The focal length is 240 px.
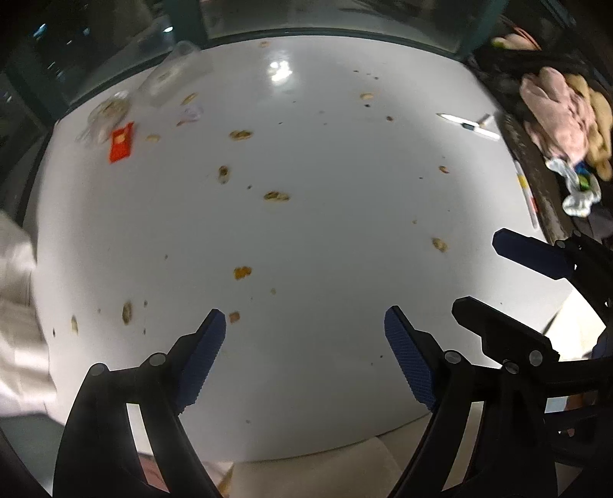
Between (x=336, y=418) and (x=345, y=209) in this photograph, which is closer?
(x=336, y=418)

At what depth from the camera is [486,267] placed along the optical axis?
0.275m

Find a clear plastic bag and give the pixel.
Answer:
(169, 75)

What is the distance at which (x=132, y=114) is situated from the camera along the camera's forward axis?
0.320 m

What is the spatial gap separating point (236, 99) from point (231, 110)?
31 millimetres

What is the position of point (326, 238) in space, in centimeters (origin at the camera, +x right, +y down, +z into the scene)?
(2.6, -1.3, 27.2)

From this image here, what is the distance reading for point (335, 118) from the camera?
1.070ft

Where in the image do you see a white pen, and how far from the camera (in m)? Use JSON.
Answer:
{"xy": [469, 125], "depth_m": 0.354}

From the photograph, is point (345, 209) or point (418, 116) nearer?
point (345, 209)

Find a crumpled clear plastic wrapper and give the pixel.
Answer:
(109, 113)

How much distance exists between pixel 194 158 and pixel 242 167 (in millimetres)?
77

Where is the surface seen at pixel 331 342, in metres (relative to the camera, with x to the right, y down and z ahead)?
(0.030, 0.101, 0.240)

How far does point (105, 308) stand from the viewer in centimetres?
22.9

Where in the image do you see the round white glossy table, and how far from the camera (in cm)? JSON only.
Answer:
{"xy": [345, 238], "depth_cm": 27.3}

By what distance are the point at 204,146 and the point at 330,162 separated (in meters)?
0.183

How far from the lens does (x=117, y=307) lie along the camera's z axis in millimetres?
231

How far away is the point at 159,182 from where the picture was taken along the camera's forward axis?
281mm

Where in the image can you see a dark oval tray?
[536,184]

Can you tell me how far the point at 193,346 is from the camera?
7.9 cm

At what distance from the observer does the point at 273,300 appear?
0.249 m

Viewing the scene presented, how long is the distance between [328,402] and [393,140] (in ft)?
1.220

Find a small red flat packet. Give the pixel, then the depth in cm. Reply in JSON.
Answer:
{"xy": [122, 143], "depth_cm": 27.5}

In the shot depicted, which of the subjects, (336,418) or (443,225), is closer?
(336,418)
